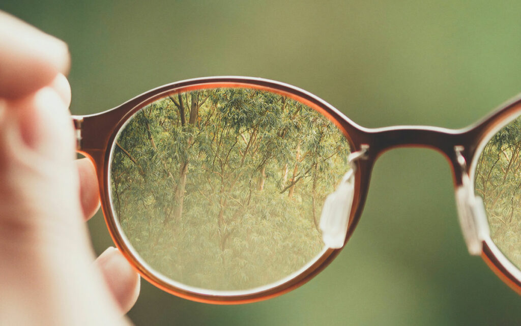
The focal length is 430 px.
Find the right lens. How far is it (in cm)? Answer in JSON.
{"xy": [224, 185], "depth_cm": 8.7}
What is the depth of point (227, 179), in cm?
8.7
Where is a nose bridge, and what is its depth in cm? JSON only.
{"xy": [418, 140], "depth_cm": 8.1}
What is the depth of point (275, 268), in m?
0.089
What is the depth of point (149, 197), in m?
0.089
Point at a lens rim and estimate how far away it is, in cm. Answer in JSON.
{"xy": [192, 85], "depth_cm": 8.4}
